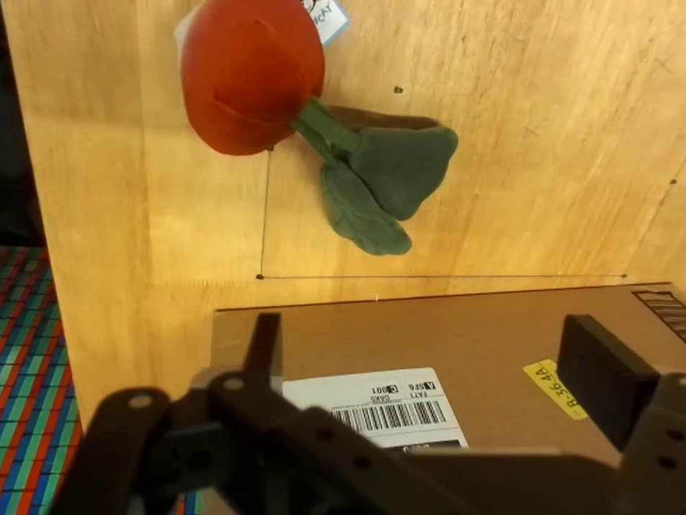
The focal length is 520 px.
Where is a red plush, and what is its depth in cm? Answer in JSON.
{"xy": [254, 61], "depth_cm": 23.9}
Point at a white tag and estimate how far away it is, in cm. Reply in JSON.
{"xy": [390, 403], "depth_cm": 32.9}
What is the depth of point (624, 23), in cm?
32.4
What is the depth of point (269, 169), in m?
0.347
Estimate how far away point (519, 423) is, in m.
0.318
